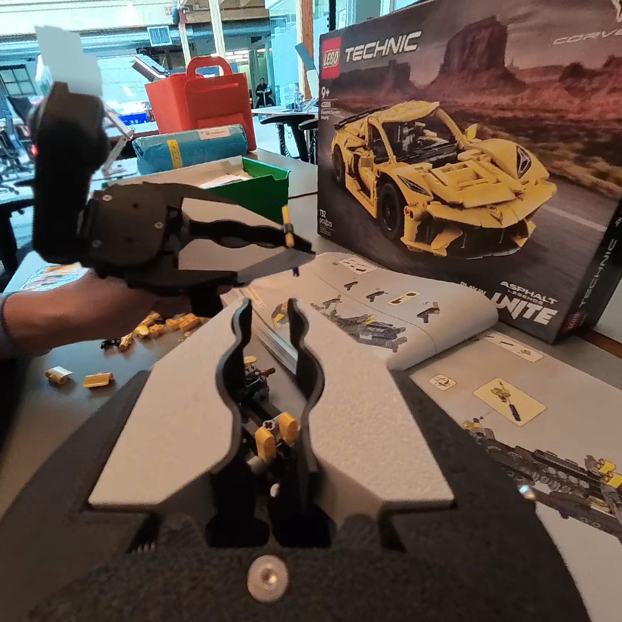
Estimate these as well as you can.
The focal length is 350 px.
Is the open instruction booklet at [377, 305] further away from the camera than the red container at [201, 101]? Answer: no
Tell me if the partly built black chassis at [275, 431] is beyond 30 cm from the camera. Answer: no
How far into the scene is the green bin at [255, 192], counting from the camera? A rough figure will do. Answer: I'd estimate 56 cm.
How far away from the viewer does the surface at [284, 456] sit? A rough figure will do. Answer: The depth is 19 cm.
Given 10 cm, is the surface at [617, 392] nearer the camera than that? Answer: no
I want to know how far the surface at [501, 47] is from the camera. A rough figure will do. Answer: Around 31 cm.
